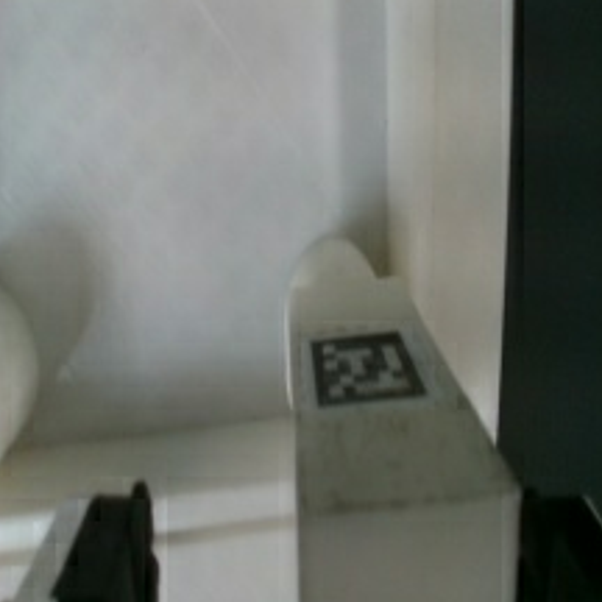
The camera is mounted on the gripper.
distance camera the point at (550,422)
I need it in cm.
roughly 16.3 cm

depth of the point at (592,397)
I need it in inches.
roughly 6.4 in

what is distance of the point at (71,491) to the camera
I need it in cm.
roughly 13.5 cm

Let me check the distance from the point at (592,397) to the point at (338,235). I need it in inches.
roughly 4.0 in

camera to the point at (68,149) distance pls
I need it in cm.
roughly 13.5 cm

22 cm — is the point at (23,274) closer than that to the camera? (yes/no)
yes

